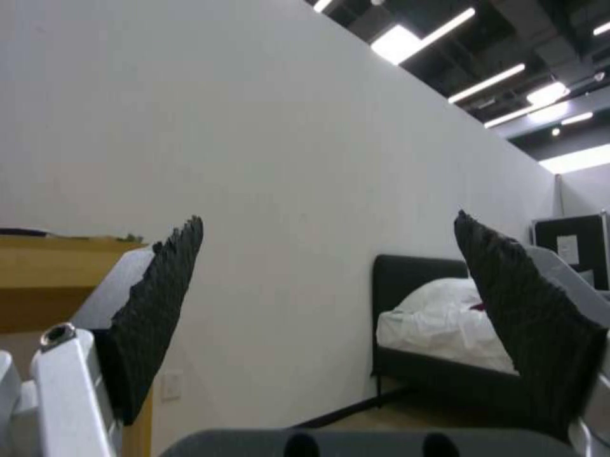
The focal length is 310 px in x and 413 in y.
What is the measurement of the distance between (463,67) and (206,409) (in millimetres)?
6021

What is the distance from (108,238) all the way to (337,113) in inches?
64.81

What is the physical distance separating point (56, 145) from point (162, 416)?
985mm

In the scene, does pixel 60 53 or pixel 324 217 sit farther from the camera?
pixel 324 217

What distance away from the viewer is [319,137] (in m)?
2.13

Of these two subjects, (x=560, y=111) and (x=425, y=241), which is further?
(x=560, y=111)

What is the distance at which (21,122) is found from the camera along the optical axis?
1.21 meters

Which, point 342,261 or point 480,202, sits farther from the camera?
point 480,202

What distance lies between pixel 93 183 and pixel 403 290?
2092 mm

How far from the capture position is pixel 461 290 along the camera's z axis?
2.23 m

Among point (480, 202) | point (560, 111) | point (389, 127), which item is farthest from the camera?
point (560, 111)

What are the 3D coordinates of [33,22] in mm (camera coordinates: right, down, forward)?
(-1095, -629, 1249)

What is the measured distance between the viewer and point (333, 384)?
2.04m

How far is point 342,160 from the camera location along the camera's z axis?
224.0 cm

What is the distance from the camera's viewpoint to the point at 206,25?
1690 mm

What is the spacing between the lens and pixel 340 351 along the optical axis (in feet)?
6.89

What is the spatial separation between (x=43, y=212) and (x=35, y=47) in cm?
50.4

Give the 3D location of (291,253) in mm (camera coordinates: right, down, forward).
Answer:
(-81, 110, 1928)

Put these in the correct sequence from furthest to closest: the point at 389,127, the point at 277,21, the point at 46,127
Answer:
the point at 389,127 → the point at 277,21 → the point at 46,127

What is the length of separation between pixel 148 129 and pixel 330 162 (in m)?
1.15

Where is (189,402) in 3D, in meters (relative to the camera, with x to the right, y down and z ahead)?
(-0.556, 0.623, 1.483)

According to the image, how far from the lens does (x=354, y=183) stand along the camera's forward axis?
7.565 feet

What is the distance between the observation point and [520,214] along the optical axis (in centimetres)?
423.0
